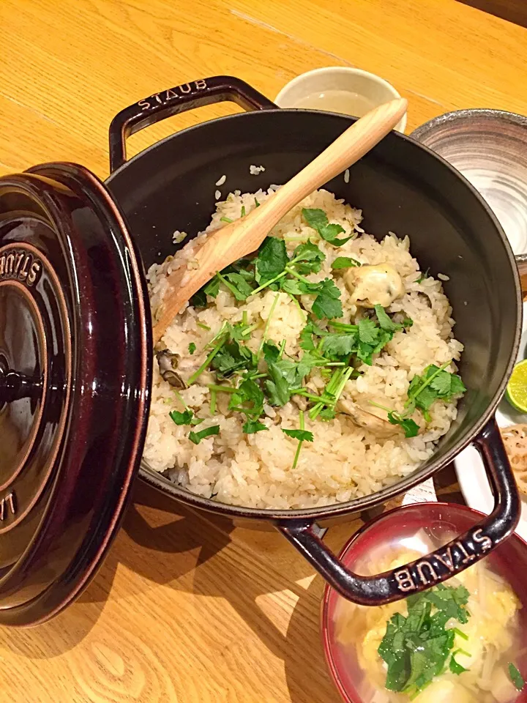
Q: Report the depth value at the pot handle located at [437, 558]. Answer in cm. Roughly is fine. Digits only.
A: 38
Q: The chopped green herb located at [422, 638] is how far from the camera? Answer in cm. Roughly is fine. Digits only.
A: 44
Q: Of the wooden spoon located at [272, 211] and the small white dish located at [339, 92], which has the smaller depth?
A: wooden spoon
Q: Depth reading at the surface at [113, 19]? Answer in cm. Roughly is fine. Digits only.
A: 65
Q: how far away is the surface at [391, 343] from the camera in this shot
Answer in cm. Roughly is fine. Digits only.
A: 49
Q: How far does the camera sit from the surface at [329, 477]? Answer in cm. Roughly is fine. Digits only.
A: 45
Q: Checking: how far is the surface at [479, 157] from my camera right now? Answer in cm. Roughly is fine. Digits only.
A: 57
